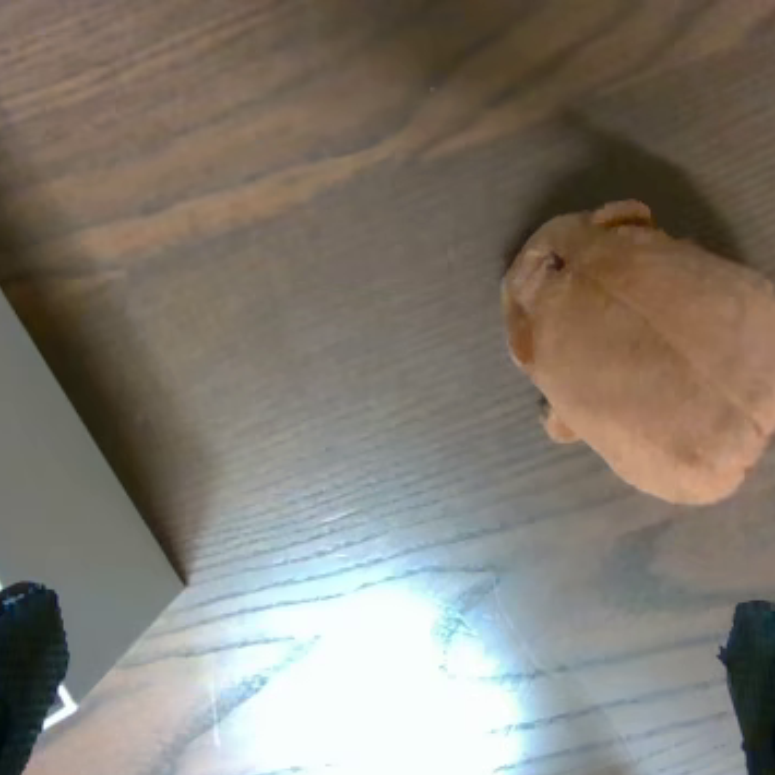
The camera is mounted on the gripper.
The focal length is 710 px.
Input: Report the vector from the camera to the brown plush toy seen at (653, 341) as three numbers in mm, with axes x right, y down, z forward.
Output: (84, -15, 223)
